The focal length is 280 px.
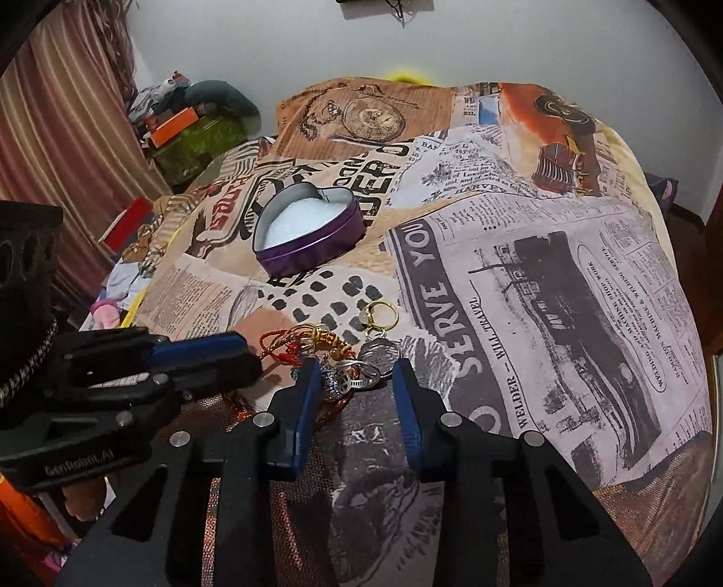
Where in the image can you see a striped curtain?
(54,135)

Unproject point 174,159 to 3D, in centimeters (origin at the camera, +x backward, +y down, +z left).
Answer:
(-124.8, -82.3, 104.9)

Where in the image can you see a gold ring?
[381,314]

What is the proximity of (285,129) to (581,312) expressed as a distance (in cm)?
58.1

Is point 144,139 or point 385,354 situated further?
point 144,139

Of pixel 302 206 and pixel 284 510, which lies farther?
pixel 302 206

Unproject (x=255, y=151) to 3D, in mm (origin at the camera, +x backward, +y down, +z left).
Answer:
(-900, -556, 367)

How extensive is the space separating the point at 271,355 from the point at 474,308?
116 millimetres

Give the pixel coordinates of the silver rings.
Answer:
[357, 376]

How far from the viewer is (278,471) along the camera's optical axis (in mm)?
62

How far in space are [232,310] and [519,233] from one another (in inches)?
9.38

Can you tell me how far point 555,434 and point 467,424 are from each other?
60 mm

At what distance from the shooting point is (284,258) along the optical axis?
228 mm

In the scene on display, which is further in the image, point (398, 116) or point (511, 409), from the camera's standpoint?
point (398, 116)

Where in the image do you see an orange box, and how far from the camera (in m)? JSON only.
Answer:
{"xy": [173, 124], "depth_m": 1.028}

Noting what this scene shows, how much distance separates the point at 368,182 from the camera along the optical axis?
0.286 metres

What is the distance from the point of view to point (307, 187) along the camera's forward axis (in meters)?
0.265

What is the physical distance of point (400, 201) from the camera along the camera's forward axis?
25.7 cm

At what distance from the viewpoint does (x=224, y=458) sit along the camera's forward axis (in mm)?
59

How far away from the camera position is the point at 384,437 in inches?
4.18

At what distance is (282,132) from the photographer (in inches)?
19.43
